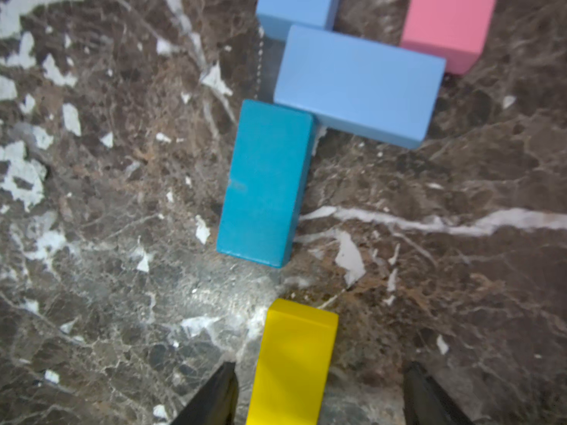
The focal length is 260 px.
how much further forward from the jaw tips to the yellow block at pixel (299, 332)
0.016 meters
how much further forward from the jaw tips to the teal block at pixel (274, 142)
0.045 meters
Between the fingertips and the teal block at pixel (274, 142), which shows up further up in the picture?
the teal block at pixel (274, 142)
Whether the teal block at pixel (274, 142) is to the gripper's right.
no
